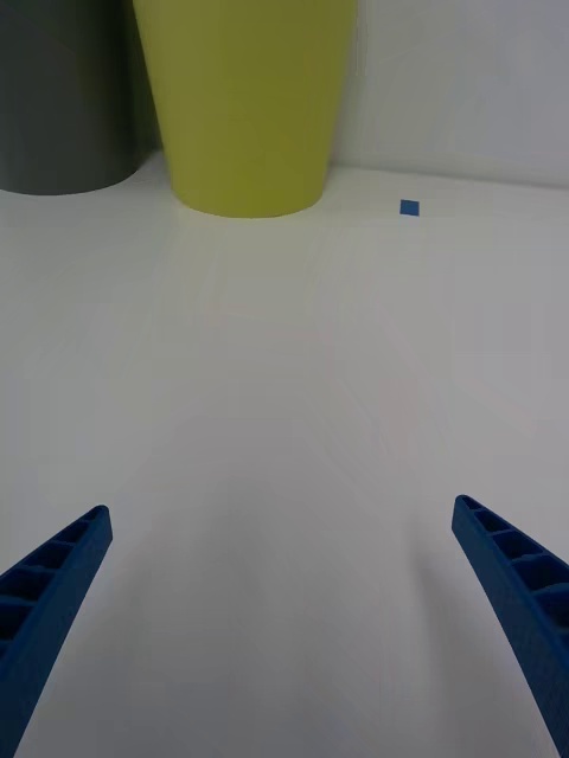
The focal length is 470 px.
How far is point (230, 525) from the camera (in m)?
0.204
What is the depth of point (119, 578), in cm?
18.4
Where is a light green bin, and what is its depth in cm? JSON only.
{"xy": [244, 101], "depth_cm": 36.6}
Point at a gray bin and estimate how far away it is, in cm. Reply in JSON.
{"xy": [63, 96], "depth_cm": 40.2}
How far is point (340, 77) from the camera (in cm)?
39.8
